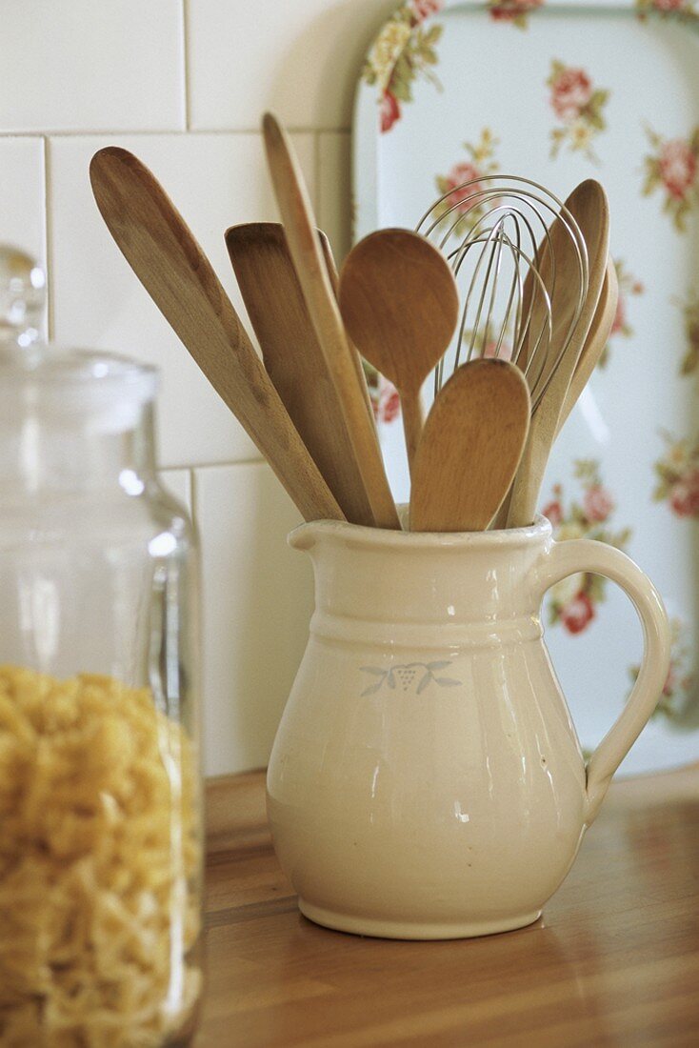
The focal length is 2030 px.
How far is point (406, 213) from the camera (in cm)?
104.9
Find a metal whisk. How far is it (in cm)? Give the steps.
Location: (509, 273)
Edge pixels: (489, 175), (532, 408)
Span in pixels = √((532 - 489)² + (408 - 175)²) = 237 px
Real span ≈ 11.8 cm
Depth = focal length × real span / span in pixels = 2030 × 11.8 / 237 = 101.1 cm
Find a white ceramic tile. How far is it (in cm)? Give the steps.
Location: (118, 292)
Edge pixels: (153, 137), (166, 464)
Span in pixels = √((166 - 153)² + (464 - 137)²) = 327 px
Real span ≈ 16.2 cm
Depth = focal length × real span / span in pixels = 2030 × 16.2 / 327 = 100.6 cm
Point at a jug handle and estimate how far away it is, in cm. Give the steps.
Location: (650, 660)
Edge pixels: (594, 817), (605, 543)
Span in pixels = √((605 - 594)² + (817 - 543)²) = 274 px
Real span ≈ 12.0 cm
Depth = focal length × real span / span in pixels = 2030 × 12.0 / 274 = 88.9 cm
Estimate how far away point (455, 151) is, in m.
1.061
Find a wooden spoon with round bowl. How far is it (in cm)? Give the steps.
Location: (400, 313)
Edge pixels: (388, 230), (410, 471)
Span in pixels = √((410 - 388)² + (471 - 230)²) = 242 px
Real span ≈ 9.5 cm
Depth = focal length × real span / span in pixels = 2030 × 9.5 / 242 = 79.7 cm
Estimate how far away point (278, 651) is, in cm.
105.6
